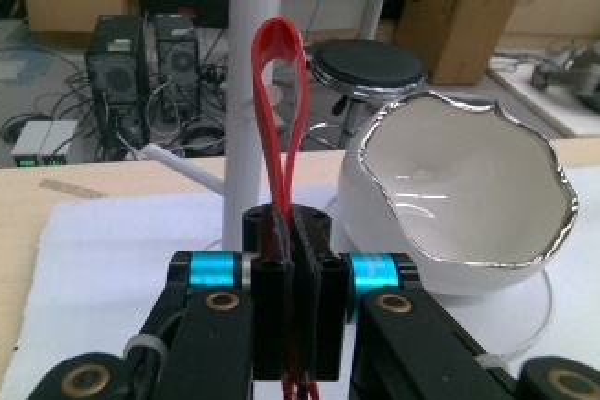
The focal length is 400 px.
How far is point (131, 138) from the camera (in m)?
1.508
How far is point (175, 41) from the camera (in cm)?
147.2
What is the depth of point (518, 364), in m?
0.245
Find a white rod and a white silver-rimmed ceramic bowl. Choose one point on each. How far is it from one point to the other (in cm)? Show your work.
White rod: at (237, 199), depth ≈ 21.9 cm
White silver-rimmed ceramic bowl: at (459, 197), depth ≈ 29.1 cm
Gap in the image plane ≈ 16.2 cm
Depth gap = 29.1 - 21.9 = 7.2 cm
Distance = √(gap in the image plane² + depth gap²) = √(16.2² + 7.2²) = 17.7 cm
